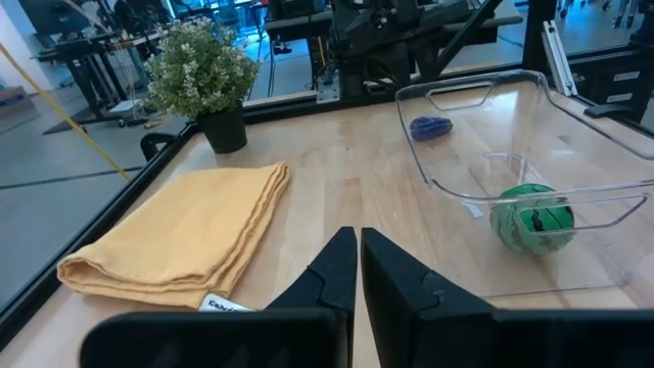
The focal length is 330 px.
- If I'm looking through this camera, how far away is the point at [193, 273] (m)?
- 0.305 m
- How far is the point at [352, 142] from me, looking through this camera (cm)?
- 55.1 cm
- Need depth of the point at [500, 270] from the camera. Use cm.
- 28.8 cm
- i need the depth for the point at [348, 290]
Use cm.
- 6.6 cm
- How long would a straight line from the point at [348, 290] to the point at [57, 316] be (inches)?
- 15.6 in
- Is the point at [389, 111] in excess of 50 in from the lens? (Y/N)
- N
